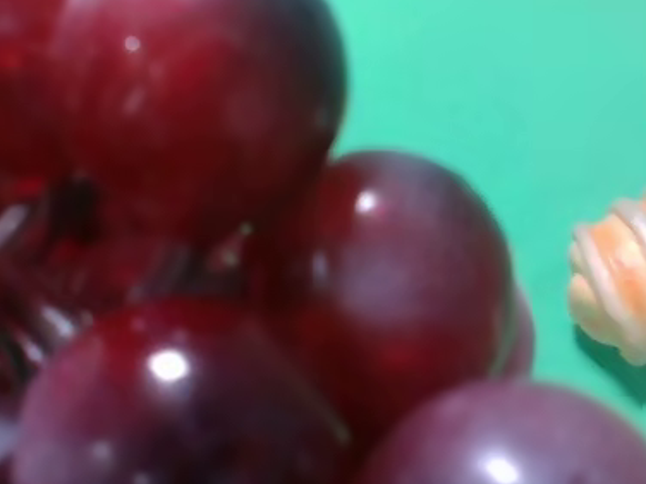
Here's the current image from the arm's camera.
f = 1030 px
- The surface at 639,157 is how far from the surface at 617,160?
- 0.008 metres.
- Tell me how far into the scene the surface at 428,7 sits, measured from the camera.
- 0.490 metres.
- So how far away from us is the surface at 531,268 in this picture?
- 0.379 metres.
